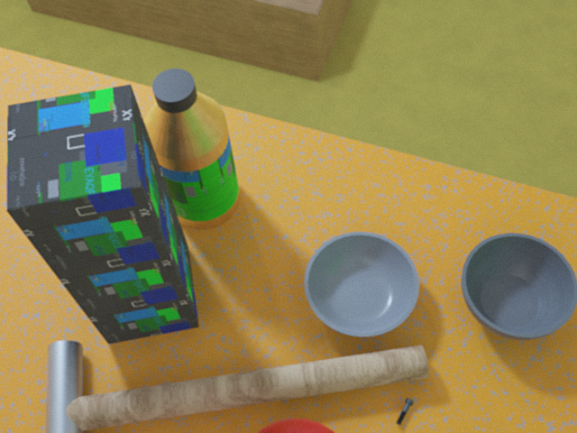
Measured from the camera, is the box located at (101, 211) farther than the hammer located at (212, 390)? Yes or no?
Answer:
No.
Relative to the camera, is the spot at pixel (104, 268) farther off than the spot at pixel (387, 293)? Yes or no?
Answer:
No.
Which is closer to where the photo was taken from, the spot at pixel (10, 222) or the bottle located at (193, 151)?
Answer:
bottle located at (193, 151)
